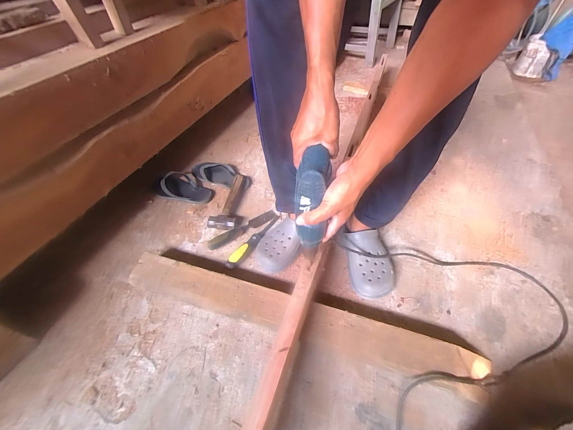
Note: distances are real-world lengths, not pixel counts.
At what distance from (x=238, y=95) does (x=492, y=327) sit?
55.50 inches

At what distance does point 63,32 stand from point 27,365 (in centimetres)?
93.8

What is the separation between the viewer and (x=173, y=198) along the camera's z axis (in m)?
0.893

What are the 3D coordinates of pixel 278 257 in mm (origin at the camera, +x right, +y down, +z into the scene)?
(-23, 117, 679)

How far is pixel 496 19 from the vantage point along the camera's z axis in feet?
0.768

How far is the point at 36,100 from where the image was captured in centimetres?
53.6

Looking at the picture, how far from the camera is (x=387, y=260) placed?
25.75 inches

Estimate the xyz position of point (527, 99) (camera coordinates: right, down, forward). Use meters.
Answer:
(1.277, -0.610, 1.319)

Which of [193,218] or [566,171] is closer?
[193,218]

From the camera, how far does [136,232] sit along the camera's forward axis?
82.6 centimetres

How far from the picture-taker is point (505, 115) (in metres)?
1.200

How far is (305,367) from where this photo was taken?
54.2cm

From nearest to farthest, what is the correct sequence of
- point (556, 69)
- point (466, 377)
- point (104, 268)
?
point (466, 377), point (104, 268), point (556, 69)

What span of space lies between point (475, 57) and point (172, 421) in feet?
2.462

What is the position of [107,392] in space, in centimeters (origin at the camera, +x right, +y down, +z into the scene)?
(-38.5, 38.3, 53.7)

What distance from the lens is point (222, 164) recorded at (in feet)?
3.389

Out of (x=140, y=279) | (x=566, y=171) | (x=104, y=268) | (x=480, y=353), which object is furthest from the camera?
(x=566, y=171)

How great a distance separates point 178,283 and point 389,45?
2.204 m

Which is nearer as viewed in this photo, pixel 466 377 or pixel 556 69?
pixel 466 377

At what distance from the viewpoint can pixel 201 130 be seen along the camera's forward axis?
1205 millimetres

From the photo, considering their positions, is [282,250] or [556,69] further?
[556,69]

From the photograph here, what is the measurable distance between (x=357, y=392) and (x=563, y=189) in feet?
3.405

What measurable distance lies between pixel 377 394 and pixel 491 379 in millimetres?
240
